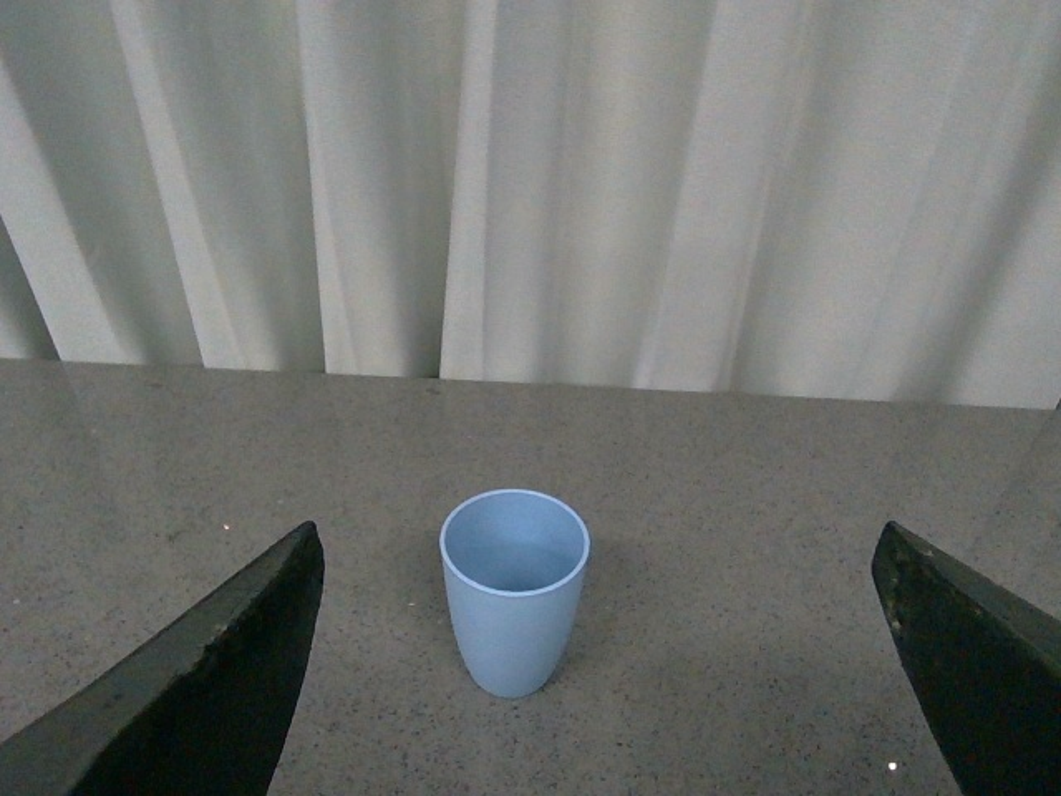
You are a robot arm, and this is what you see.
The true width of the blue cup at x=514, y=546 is 6.8 cm.
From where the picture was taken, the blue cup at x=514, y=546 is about 39.4 cm away.
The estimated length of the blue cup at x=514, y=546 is 11.2 cm.
